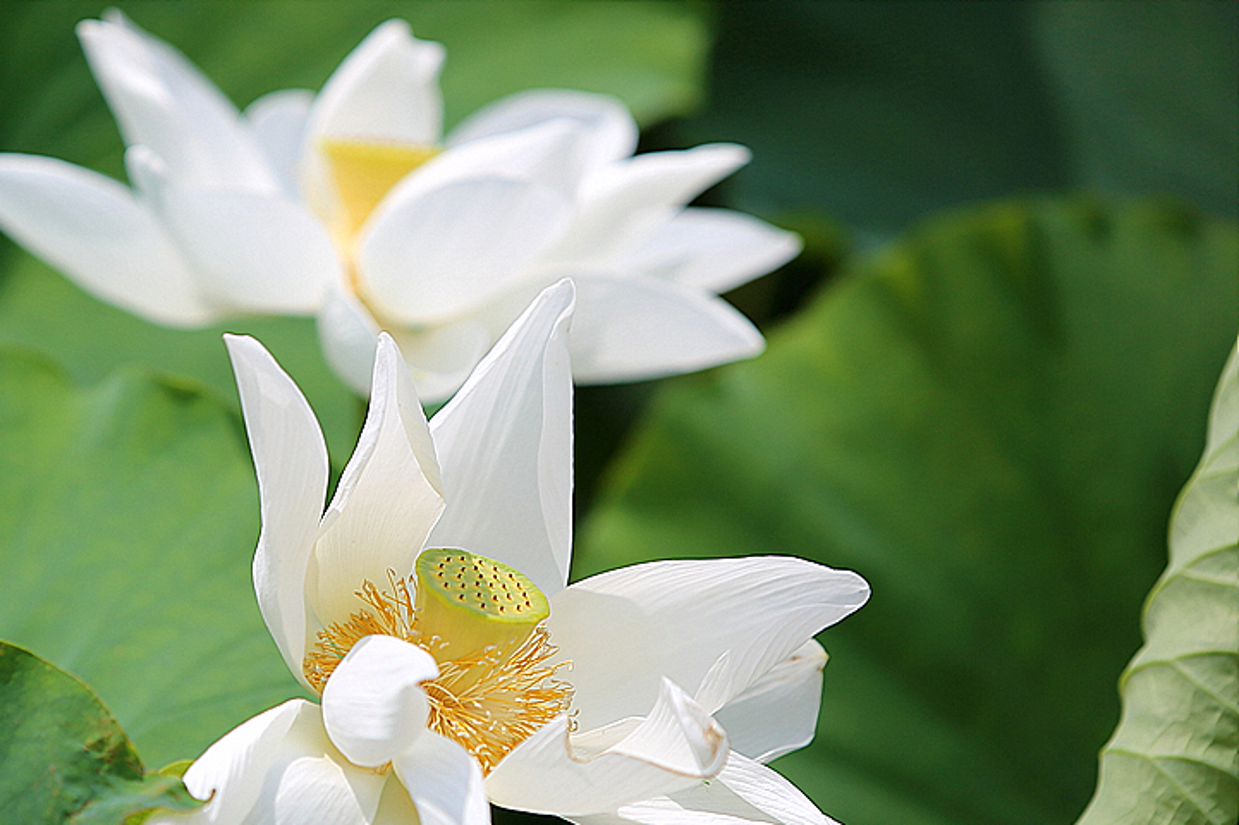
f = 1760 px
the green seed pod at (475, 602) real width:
28 millimeters.
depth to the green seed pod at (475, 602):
375 millimeters.
